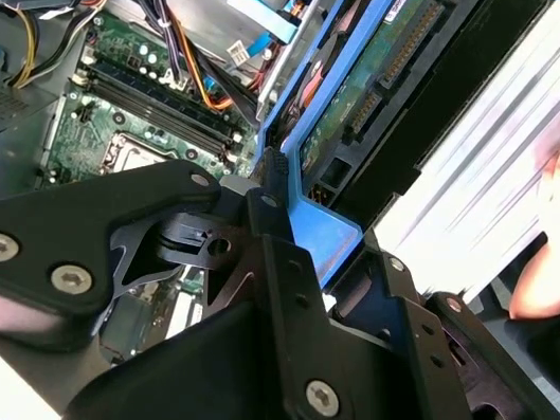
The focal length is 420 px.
Is the surface at <511, 309> or is the surface at <437, 302> the farther one from the camera? The surface at <511, 309>.
Is the distance from the camera to the surface at <559, 369> smaller than the distance from the camera to the surface at <497, 120>? Write 1 for yes and 0 for no. 0
At what distance from the camera does the surface at <186, 231> appear? Give it in centimetres. 10.6 centimetres.
How far do you reckon the surface at <511, 309> is from the surface at <49, 239>? Give it in centimetres. 65.1 centimetres.
distance camera the surface at <270, 240>
Give it in centimetres. 9.2 centimetres.
If I'm looking through this camera, how far away is the surface at <49, 239>? Give it in centimetres. 7.0 centimetres.
dist the surface at <559, 369> to the surface at <270, 240>? Give it in centimetres. 60.0 centimetres.
